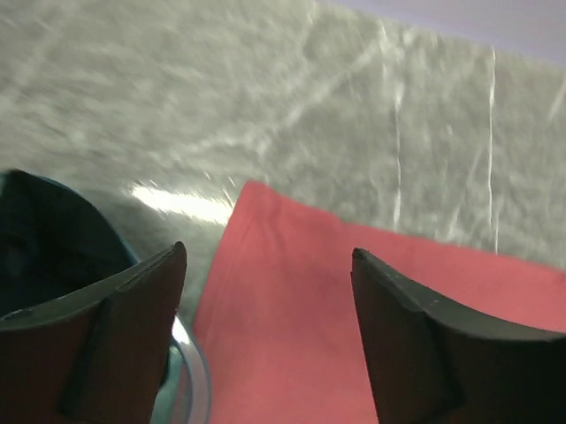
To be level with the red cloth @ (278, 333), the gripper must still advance 3.9 centimetres.
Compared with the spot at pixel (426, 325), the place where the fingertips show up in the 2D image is higher.
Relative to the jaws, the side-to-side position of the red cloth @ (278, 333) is 0.2 centimetres to the right.
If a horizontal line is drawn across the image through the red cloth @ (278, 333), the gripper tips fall above it.
